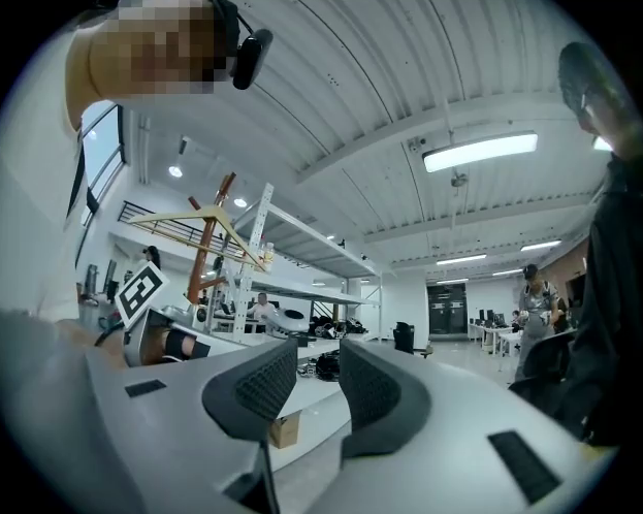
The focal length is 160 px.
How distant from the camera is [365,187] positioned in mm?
1957

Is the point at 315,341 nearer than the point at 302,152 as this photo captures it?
Yes

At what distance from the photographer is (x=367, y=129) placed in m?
1.232

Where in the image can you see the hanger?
(195,215)

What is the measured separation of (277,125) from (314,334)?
203.5 centimetres

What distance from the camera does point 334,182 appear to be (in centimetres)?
192.7

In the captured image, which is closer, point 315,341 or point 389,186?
point 315,341

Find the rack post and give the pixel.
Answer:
[207, 253]

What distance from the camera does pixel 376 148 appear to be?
1250 millimetres

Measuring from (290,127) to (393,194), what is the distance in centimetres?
156.0

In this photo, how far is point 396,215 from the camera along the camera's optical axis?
8.030ft

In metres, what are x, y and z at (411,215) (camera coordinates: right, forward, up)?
(1.513, 2.392, 0.714)

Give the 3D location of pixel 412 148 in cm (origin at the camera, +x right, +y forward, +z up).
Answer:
(94.9, 132.1, 114.5)

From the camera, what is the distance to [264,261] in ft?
2.567

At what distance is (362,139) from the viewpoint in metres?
1.291

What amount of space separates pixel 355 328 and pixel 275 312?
3.253 ft

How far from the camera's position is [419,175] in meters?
1.635

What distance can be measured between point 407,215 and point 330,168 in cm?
161.0

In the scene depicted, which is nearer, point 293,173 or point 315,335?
point 315,335
